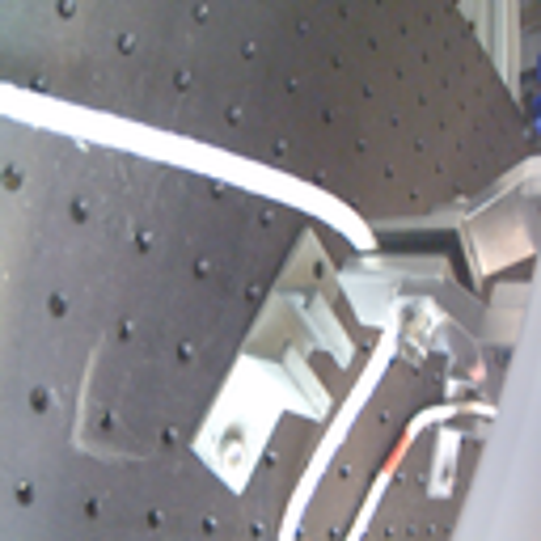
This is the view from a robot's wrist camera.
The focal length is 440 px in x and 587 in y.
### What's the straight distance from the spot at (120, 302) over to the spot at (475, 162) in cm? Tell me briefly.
About 26.6 centimetres, straight-line.

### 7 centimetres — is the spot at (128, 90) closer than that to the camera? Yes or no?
no

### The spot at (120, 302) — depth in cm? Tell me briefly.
Maybe 14.6 centimetres.

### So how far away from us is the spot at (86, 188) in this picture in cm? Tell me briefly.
13.9 centimetres, roughly.

